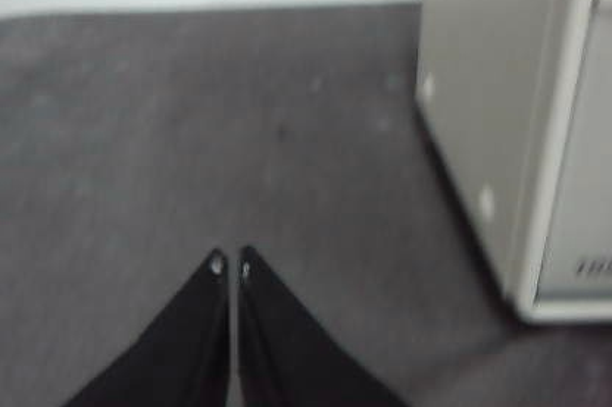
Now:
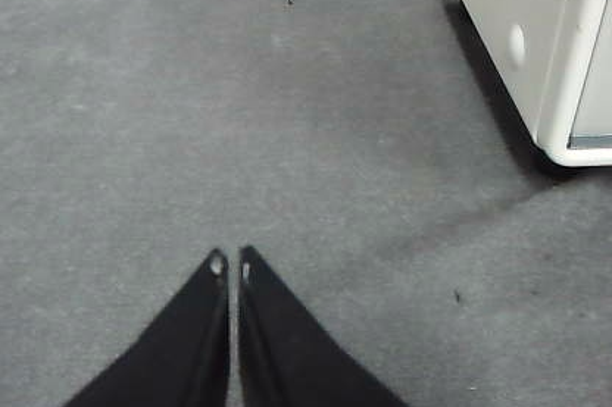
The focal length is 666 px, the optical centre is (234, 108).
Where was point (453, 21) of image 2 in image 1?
[432, 161]
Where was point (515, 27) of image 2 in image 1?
[486, 186]
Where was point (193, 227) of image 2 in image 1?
hidden
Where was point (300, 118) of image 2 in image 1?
[293, 257]
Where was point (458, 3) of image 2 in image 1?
[436, 146]
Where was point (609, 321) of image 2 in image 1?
out of view
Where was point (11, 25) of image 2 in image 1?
[21, 155]
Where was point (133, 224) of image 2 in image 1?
hidden
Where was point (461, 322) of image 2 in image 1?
out of view
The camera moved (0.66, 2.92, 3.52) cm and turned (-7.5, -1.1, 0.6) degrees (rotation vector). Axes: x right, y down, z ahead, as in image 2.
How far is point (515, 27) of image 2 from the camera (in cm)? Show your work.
Match in image 1: (486, 186)
Lens distortion: small
With the camera's turn undone = (486, 186) rotated by (7.5, 1.1, -0.6) degrees = (499, 96)
Shift in y = 96 − 27 = 69 px
Pixels from centre = 96 − 108 = -12 px
Depth = (focal length × move down − pixels from centre × move ahead) / shift = (666 × 2.92 − (-12) × 3.52) / 69 = (1944.72 − (-42.24)) / 69 = 1986.96 / 69 = 28.8 cm
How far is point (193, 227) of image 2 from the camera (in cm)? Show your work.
Match in image 1: hidden, so can't triangulate
Estimated depth ≈ 29.2 cm
